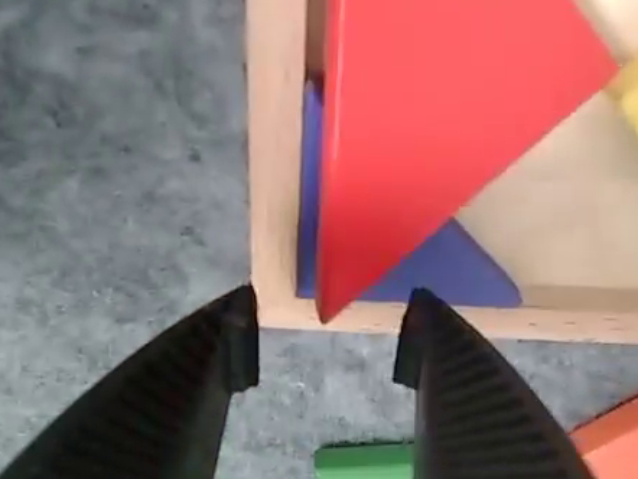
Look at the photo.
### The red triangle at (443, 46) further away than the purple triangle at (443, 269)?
no

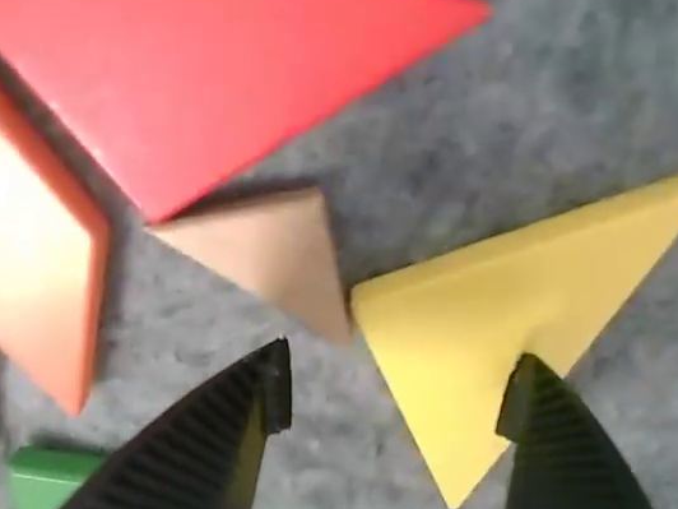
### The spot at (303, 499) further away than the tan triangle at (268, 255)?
yes

